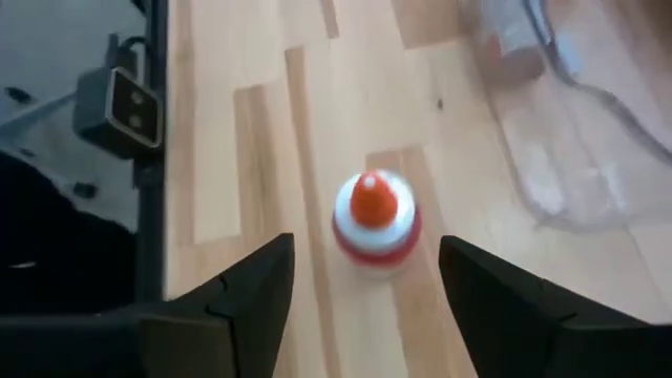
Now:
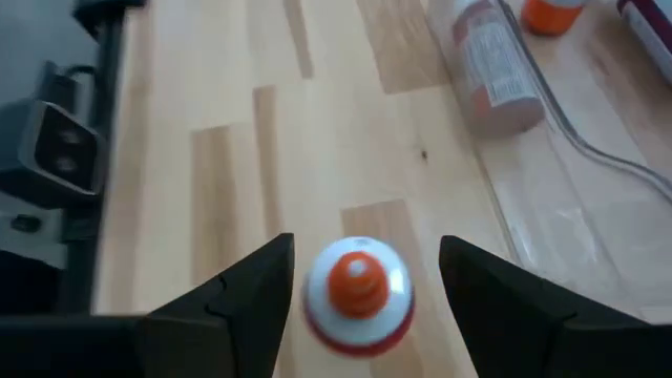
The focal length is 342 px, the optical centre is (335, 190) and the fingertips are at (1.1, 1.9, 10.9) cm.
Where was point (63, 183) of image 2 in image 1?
[135, 137]
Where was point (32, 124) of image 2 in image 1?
[109, 87]
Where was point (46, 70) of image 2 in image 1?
[111, 43]
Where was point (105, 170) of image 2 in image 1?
[163, 127]
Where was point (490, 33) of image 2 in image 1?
out of view
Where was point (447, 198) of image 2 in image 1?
[460, 142]
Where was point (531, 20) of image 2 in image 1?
out of view
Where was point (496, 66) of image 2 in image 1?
[506, 16]
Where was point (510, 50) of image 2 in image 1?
[521, 0]
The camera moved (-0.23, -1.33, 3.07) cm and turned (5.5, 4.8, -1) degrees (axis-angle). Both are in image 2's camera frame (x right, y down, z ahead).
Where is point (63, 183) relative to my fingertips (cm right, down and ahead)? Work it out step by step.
In image 1: (135, 137)
Lens distortion: small
Corrected for the turn = (135, 137) rotated by (-5.5, -4.8, 1) degrees = (98, 164)
Shift in x = 98 - 63 = 35 px
Pixels from centre = 98 - 335 = -237 px
Depth = (focal length × move right - pixels from centre × move ahead) / shift = (342 × (-0.23) - (-237) × 3.07) / 35 = (-78.66 - (-727.59)) / 35 = 648.93 / 35 = 18.5 cm
Right of the camera ≈ -14.9 cm
Down from the camera ≈ -0.4 cm
Offset = (right, down, depth) - fingertips = (-14.9, -0.4, 18.5) - (1.1, 1.9, 10.9) = (-16.0, -2.3, 7.6) cm
If I closed now, would that point be between the fingertips? no
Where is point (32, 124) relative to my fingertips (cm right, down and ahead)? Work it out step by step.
In image 1: (109, 87)
Lens distortion: small
Corrected for the turn = (109, 87) rotated by (-5.5, -4.8, 1) degrees = (74, 113)
Shift in x = 74 - 32 = 42 px
Pixels from centre = 74 - 335 = -261 px
Depth = (focal length × move right - pixels from centre × move ahead) / shift = (342 × (-0.23) - (-261) × 3.07) / 42 = (-78.66 - (-801.27)) / 42 = 722.61 / 42 = 17.2 cm
Right of the camera ≈ -15.5 cm
Down from the camera ≈ -3.4 cm
Offset = (right, down, depth) - fingertips = (-15.5, -3.4, 17.2) - (1.1, 1.9, 10.9) = (-16.6, -5.3, 6.3) cm
If I closed now, would that point be between the fingertips? no
